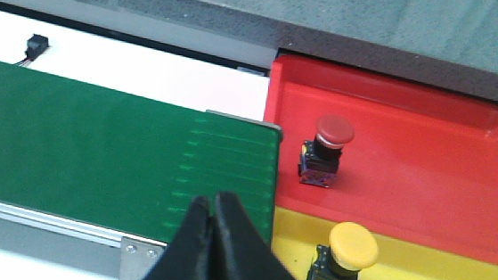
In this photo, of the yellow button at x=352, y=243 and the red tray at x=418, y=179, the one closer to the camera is the yellow button.
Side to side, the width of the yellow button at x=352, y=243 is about 0.036 meters.
